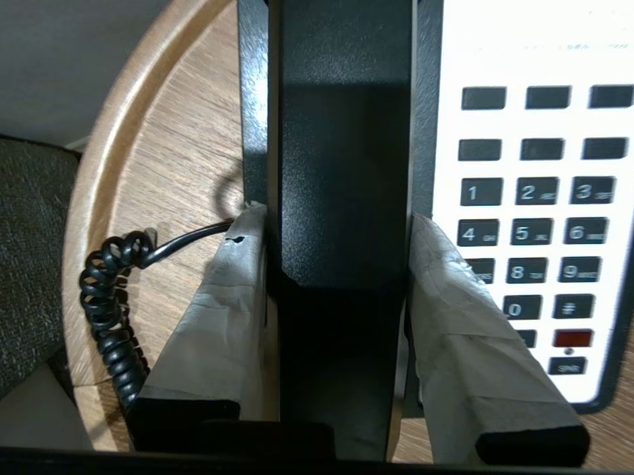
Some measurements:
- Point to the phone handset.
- (343, 144)
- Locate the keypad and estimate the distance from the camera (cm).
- (534, 225), 16cm
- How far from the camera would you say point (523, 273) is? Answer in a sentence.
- Point (523, 273) lies at roughly 17cm from the camera.
